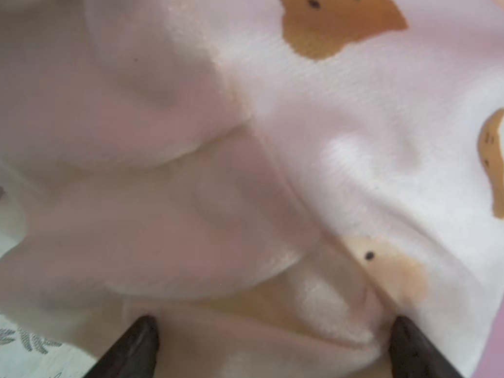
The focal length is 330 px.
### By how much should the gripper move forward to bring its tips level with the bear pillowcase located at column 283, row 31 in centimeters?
2.2 cm

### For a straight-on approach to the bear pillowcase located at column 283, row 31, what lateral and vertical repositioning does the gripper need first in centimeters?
0.1 cm right, then 7.4 cm up

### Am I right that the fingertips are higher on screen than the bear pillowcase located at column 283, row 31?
no

